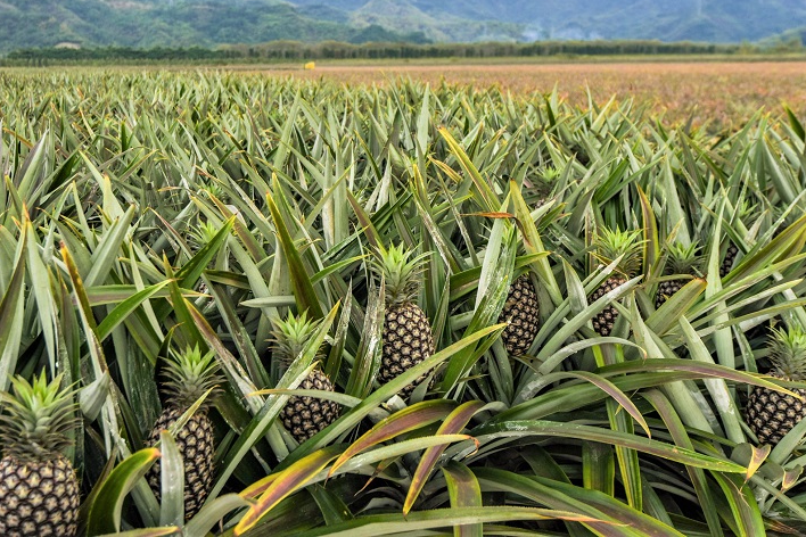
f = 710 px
### Distance of the pineapple crown near (36, 416) from the lens?
0.89 m

### Given the pineapple near (194, 430) and pixel (400, 352), return the one closer to the camera.
the pineapple near (194, 430)

### Tell me the distance from the viewpoint to pixel (766, 410).
1.38 m

### Estimate the distance from the camera to pixel (413, 332).
1.28 m

